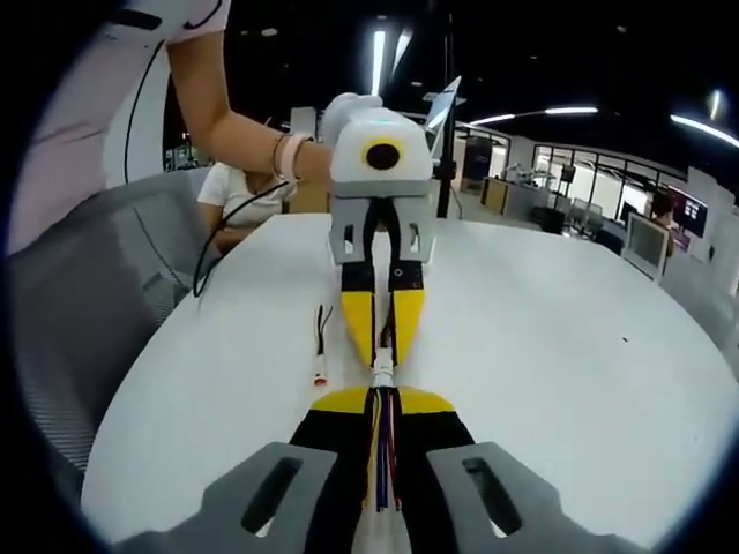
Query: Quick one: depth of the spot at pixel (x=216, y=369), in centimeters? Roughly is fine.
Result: 16 centimeters
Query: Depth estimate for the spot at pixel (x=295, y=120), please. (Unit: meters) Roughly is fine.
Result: 5.06 meters
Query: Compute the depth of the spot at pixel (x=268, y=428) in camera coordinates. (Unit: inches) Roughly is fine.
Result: 5 inches
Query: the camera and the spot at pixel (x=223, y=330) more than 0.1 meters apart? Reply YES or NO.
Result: YES
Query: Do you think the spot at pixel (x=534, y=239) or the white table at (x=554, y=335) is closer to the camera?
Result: the white table at (x=554, y=335)
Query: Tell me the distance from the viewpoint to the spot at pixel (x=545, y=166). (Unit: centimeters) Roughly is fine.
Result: 466 centimeters
